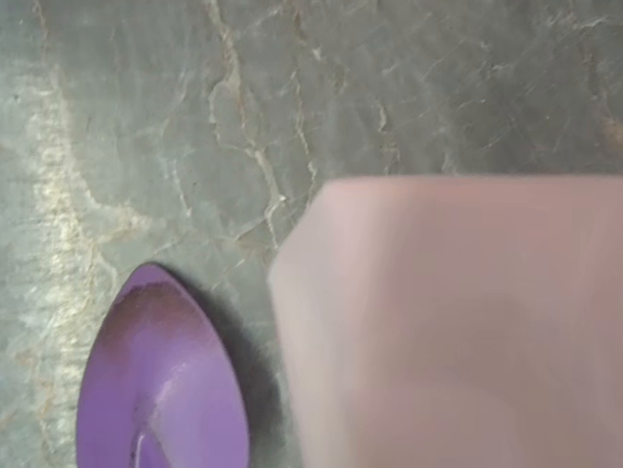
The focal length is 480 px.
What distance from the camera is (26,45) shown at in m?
0.221

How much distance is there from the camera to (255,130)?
9.04 inches

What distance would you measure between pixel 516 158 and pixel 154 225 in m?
0.182

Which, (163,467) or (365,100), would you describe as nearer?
(163,467)

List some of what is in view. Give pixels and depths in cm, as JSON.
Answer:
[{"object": "scoop", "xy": [159, 423], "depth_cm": 21.2}]

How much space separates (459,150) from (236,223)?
4.58 inches

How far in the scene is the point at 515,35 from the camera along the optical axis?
240mm

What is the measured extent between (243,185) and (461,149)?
11.1 cm

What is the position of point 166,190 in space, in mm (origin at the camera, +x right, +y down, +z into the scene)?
(-62, -19, 227)

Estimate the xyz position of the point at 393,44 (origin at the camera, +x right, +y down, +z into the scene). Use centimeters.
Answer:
(4.3, -9.1, 23.4)

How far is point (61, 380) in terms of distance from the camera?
226mm

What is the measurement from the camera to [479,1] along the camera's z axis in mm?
238

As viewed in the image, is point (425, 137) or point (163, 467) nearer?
point (163, 467)

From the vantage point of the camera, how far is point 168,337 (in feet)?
0.708

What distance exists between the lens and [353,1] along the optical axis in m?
0.232

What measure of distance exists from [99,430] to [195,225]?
8.4 centimetres

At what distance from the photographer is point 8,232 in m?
0.223

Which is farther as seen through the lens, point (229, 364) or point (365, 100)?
point (365, 100)
